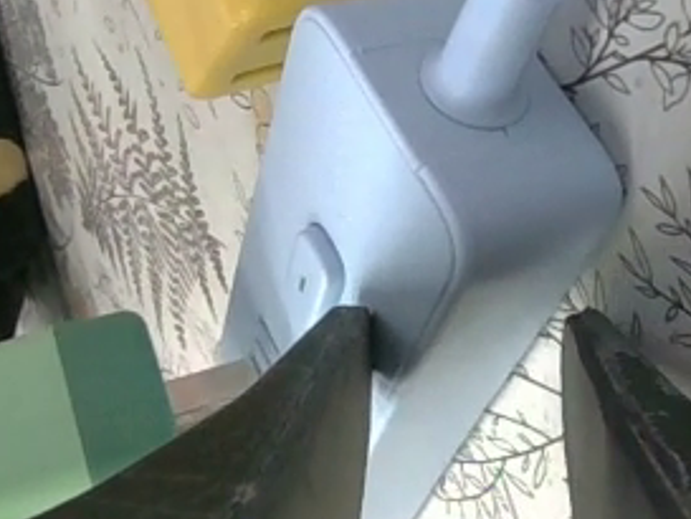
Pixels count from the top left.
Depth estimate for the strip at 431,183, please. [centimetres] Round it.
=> 12
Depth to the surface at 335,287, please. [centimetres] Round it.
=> 15
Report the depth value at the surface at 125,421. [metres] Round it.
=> 0.17
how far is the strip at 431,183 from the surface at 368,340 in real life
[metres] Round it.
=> 0.03
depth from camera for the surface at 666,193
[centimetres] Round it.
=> 13
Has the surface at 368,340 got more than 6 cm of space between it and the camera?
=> Yes.
